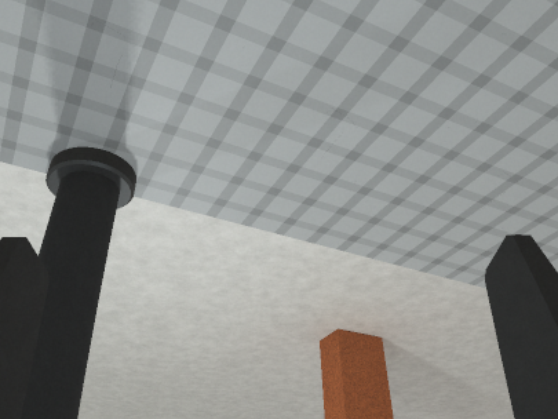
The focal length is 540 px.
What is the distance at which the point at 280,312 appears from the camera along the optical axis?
267.3 centimetres

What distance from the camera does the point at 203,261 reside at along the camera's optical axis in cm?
224.4

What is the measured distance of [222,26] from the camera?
42.0 centimetres

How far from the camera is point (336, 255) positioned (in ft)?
7.31

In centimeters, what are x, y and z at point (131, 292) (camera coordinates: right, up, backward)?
(-67.4, -37.8, -247.1)

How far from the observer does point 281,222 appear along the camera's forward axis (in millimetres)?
657

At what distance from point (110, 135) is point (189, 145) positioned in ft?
0.25

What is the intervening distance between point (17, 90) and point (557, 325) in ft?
1.60

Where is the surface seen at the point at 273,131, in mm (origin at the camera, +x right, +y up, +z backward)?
(-6, 77, -522)

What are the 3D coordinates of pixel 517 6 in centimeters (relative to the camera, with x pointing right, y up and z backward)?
(18.6, 15.9, -41.0)

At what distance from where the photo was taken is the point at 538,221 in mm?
665

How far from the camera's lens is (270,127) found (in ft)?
1.70

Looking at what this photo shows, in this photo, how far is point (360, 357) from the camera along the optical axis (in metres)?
2.82

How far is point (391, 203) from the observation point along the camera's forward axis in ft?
2.06
